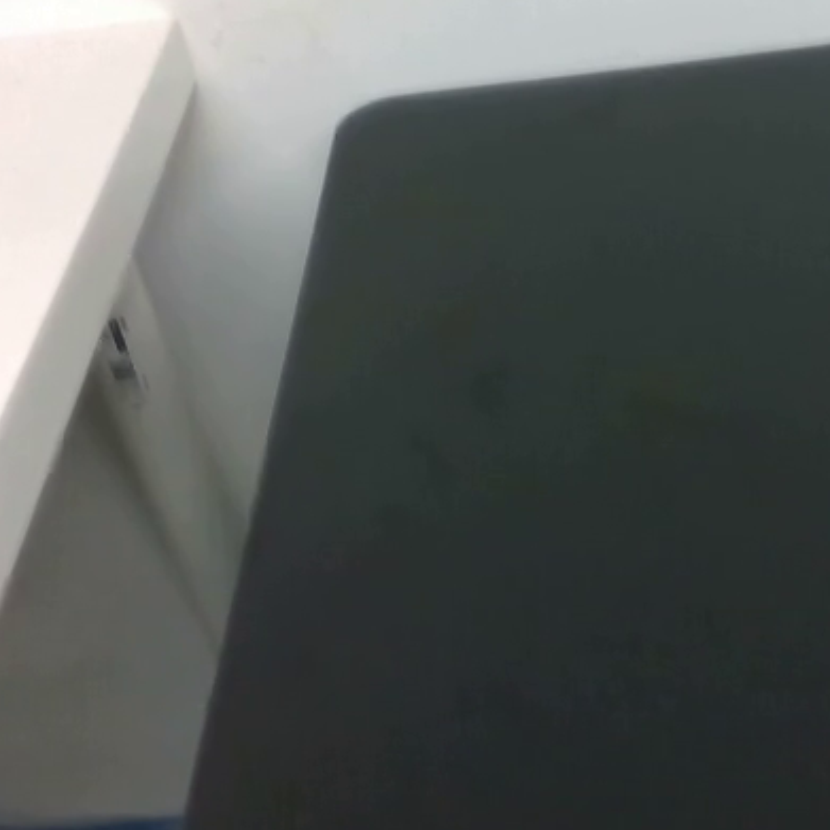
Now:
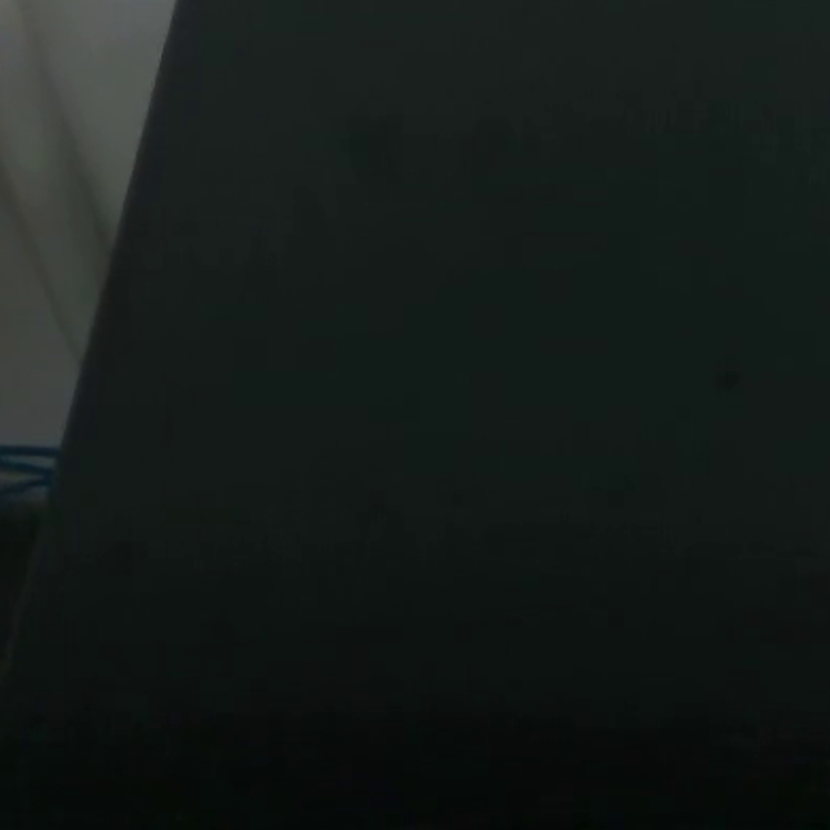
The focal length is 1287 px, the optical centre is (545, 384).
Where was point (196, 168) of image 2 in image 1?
[323, 421]
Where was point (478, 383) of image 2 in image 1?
[611, 575]
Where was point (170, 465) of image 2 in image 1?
[313, 690]
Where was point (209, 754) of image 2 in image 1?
out of view
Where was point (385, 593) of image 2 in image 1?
[538, 791]
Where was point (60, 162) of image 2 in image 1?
[209, 491]
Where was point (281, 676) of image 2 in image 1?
out of view
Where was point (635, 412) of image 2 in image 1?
[776, 584]
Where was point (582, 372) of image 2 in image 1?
[715, 552]
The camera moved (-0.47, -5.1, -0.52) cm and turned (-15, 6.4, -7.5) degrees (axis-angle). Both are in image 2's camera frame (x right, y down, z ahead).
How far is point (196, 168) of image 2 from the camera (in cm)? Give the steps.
Match in image 1: (323, 421)
Lens distortion: small
With the camera's turn undone = (323, 421) rotated by (15, -6.4, 7.5) degrees = (181, 34)
Parallax in y = 34 - 168 = -134 px
Pixels from centre = 34 - 384 = -350 px
Depth = (focal length · move down - pixels from centre · move ahead) / parallax = (1287 · (-5.1) - (-350) · (-0.52)) / (-134) = (-6563.7 - 182) / (-134) = -6745.7 / (-134) = 50.3 cm
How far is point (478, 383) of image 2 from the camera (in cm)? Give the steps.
Match in image 1: (611, 575)
Lens distortion: small
With the camera's turn undone = (611, 575) rotated by (15, -6.4, 7.5) degrees = (463, 234)
Parallax in y = 234 - 383 = -149 px
Pixels from centre = 234 - 384 = -150 px
Depth = (focal length · move down - pixels from centre · move ahead) / parallax = (1287 · (-5.1) - (-150) · (-0.52)) / (-149) = (-6563.7 - 78) / (-149) = -6641.7 / (-149) = 44.6 cm
